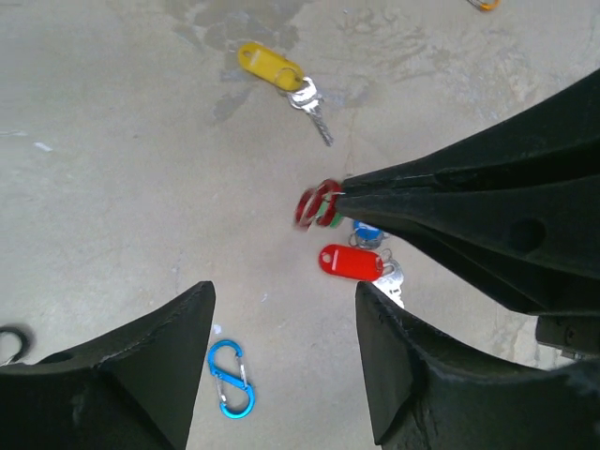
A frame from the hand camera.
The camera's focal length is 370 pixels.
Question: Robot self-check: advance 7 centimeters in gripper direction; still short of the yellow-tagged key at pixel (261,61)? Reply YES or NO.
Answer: YES

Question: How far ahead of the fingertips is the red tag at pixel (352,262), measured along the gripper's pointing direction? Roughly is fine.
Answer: 8 centimeters

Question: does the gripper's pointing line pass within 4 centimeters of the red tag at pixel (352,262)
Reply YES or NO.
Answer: NO

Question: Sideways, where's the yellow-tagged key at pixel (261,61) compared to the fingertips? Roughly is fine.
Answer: left: 2 centimeters

